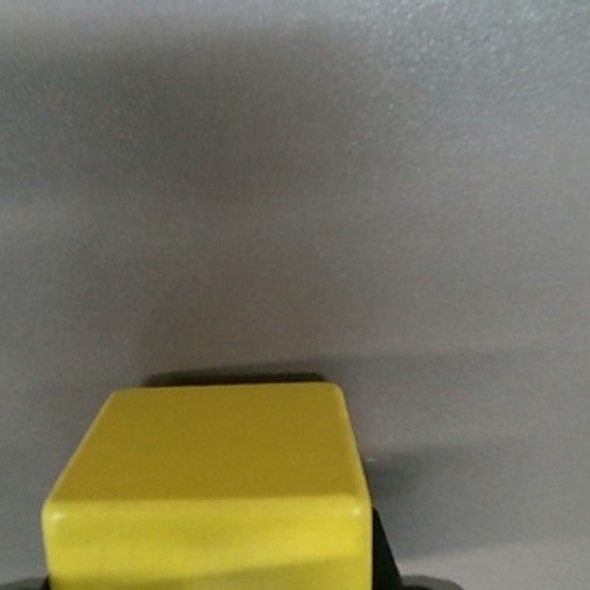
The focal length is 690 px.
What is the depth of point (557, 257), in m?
0.142
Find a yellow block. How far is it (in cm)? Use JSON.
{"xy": [209, 509], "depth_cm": 10.3}
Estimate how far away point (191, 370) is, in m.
0.150
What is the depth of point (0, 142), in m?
0.135
